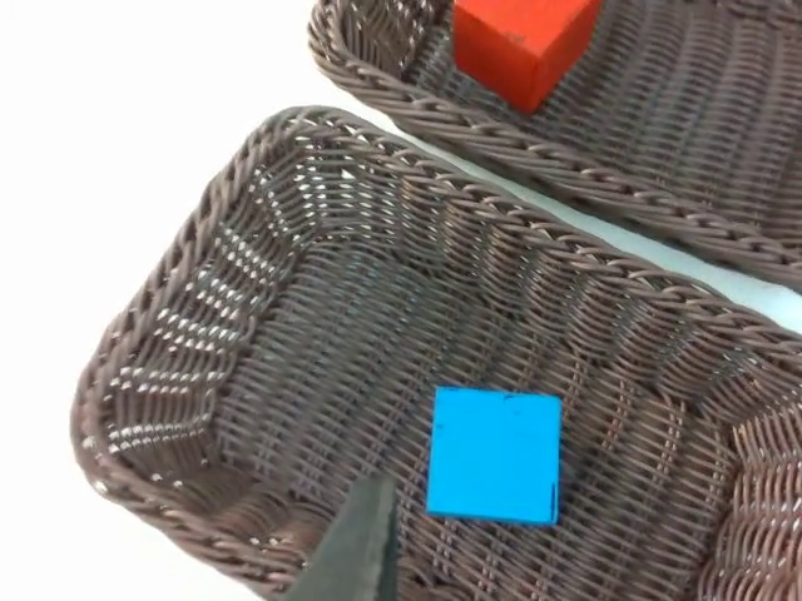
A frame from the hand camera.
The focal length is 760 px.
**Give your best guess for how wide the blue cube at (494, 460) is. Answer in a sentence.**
Measured across, the blue cube at (494, 460) comes to 1.9 inches.

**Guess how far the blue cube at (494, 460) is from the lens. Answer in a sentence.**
By my estimate, the blue cube at (494, 460) is 11.7 inches from the camera.

